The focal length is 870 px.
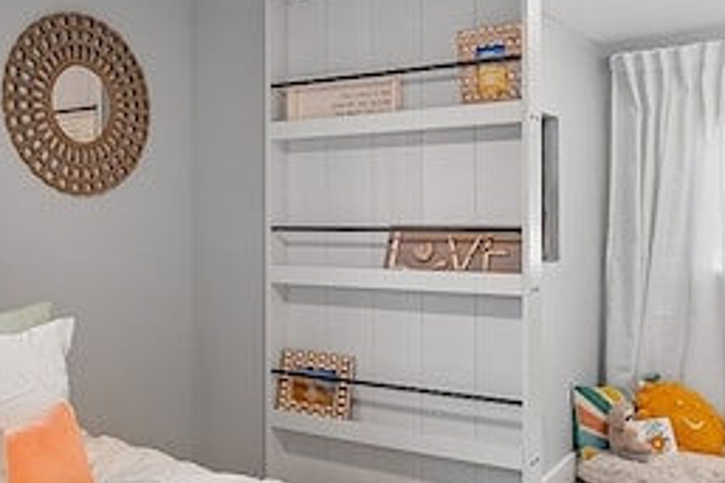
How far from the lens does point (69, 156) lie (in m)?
3.11

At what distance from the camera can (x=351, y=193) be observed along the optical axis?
3330 mm

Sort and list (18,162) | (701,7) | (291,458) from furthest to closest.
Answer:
1. (701,7)
2. (291,458)
3. (18,162)

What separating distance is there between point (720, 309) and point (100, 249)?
11.5 feet

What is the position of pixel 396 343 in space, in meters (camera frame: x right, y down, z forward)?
(0.11, 0.38, 3.24)

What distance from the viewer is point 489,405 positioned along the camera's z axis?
9.93ft

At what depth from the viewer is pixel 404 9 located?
10.5 feet

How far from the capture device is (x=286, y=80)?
3450 mm

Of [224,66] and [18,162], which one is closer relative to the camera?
[18,162]

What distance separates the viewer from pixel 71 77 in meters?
3.13

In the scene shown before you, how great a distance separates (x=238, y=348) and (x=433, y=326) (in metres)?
0.88

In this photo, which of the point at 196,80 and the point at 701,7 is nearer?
the point at 196,80

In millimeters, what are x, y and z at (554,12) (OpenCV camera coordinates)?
(981, -1192, 4631)

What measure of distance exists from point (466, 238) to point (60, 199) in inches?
57.9

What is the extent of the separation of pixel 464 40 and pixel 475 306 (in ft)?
3.00

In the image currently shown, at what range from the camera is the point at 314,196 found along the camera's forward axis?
341cm

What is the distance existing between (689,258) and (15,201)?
12.4ft

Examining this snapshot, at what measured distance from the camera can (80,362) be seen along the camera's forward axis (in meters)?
3.16

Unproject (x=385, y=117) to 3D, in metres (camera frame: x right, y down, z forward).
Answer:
(0.07, -0.44, 3.11)

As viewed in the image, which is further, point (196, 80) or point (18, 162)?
point (196, 80)

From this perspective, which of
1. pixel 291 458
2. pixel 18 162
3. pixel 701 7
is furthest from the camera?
pixel 701 7

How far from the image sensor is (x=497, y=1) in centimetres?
299

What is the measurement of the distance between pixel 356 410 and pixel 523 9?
5.14ft
